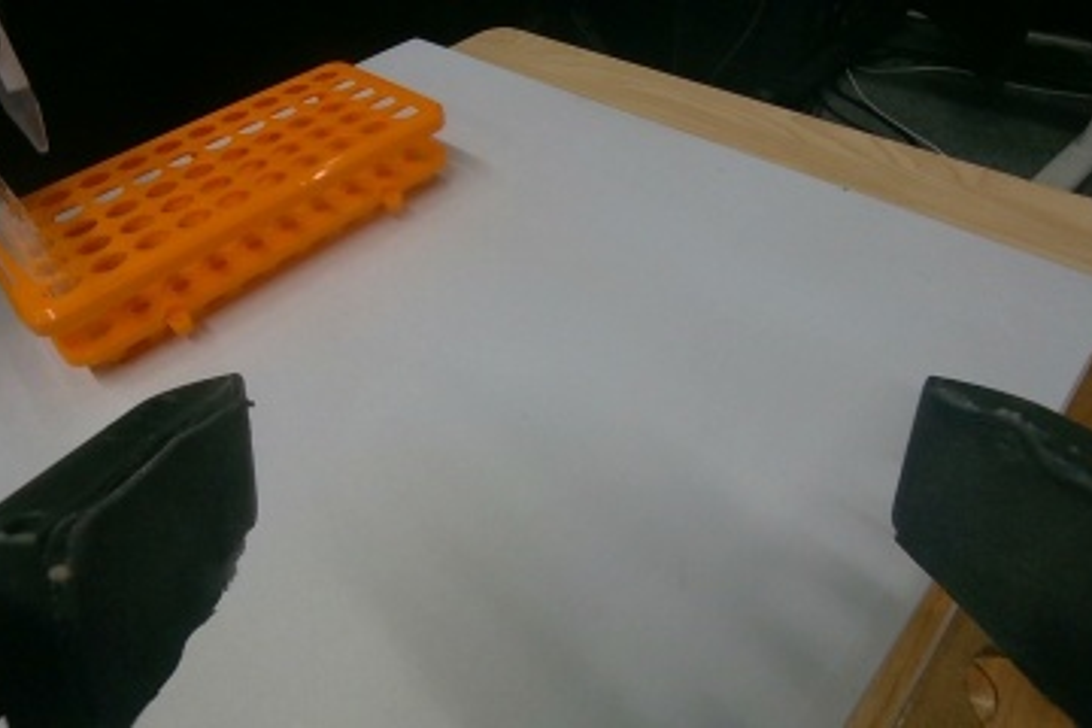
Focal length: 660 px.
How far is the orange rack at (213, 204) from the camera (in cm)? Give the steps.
True size ≈ 23.5 cm
Edges: (14, 306), (441, 116)
Size in pixels = sqrt((441 - 14)^2 + (306 - 116)^2) = 467 px
Depth = focal length * true size / size in pixels = 660 * 23.5 / 467 = 33.2 cm
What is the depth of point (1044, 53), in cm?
164.5
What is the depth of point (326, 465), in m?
0.28
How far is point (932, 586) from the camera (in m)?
0.20
